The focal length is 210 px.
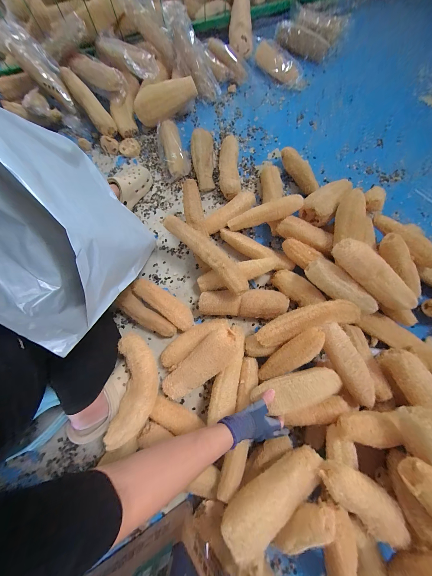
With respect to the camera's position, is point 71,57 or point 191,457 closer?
point 191,457

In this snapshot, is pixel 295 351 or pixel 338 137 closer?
pixel 295 351

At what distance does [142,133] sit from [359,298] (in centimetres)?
97.7

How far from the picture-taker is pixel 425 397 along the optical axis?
44.2cm

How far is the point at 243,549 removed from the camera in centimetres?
36.2

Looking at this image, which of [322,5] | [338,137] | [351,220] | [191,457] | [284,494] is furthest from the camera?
[322,5]

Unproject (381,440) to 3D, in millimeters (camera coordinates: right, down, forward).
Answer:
(336, 306, 418)

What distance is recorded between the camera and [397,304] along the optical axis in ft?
1.74

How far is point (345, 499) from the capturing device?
0.39 metres

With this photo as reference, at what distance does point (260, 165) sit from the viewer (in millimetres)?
795

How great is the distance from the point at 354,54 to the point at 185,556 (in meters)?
1.75

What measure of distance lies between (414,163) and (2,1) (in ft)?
6.76

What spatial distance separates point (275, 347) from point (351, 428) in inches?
8.40

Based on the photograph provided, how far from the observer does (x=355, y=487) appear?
0.39 meters

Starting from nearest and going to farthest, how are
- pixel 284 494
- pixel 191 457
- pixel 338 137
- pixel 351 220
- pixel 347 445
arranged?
1. pixel 191 457
2. pixel 284 494
3. pixel 347 445
4. pixel 351 220
5. pixel 338 137

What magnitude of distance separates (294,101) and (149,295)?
1.00 metres

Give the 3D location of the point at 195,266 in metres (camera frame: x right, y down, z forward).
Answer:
(-0.067, -0.074, 0.692)

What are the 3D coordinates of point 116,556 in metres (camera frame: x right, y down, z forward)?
(-0.228, 0.619, 0.496)

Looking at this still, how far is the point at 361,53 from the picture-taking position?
877 millimetres

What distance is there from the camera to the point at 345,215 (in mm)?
558

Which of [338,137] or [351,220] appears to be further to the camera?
[338,137]

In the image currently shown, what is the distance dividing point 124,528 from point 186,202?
66.1 cm

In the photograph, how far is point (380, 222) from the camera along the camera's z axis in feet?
1.89
